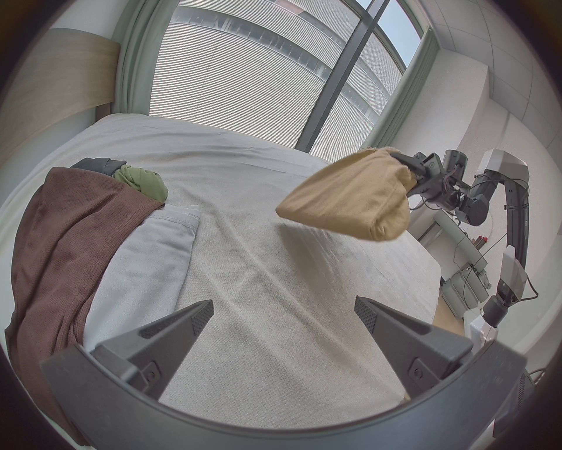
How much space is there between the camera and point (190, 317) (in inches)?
2.54

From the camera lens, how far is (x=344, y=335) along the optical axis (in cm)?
20.5

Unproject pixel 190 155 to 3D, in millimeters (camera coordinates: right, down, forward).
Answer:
(-291, -227, 420)

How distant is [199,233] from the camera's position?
24.7 cm

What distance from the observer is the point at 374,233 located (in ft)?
0.457

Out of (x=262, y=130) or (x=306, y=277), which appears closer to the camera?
(x=306, y=277)

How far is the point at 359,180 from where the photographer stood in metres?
0.189

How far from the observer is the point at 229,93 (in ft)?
2.848

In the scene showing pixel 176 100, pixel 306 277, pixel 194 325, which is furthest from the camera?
pixel 176 100

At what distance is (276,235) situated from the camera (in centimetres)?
32.4

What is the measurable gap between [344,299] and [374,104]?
6.504ft

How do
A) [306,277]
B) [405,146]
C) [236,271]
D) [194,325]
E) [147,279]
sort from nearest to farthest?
[194,325], [147,279], [236,271], [306,277], [405,146]

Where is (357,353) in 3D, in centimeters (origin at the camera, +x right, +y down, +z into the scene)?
(12.5, 20.8, 18.4)

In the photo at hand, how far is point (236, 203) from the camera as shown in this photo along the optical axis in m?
0.346

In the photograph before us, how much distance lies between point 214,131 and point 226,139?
178 millimetres

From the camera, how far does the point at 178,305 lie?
153mm

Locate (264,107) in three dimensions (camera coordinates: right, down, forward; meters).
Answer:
(-0.132, -0.971, 1.055)

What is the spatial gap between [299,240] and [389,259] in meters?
0.360

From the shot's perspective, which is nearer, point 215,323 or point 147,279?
point 147,279

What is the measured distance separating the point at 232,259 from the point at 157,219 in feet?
0.436

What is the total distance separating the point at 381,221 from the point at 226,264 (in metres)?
0.221

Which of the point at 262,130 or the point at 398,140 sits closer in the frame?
the point at 262,130

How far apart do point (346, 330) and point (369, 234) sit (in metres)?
0.183
